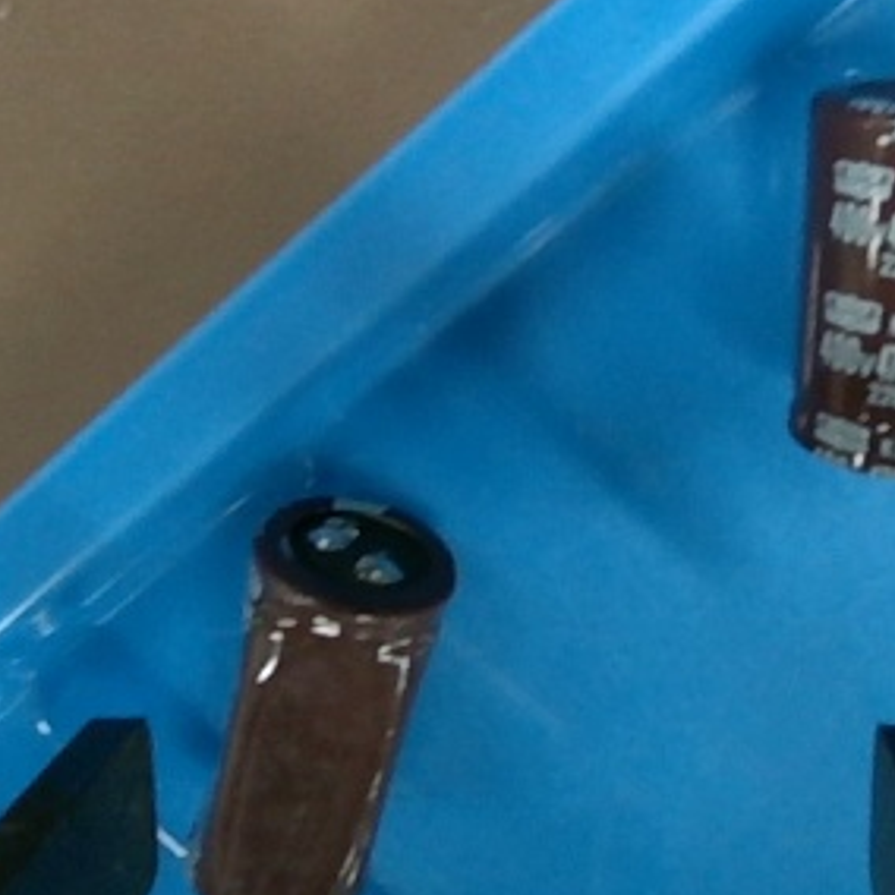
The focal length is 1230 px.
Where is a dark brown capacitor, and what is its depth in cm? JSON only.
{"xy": [351, 584], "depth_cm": 16.9}
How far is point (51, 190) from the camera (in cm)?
17.9
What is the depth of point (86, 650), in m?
0.202
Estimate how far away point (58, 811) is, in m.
0.126
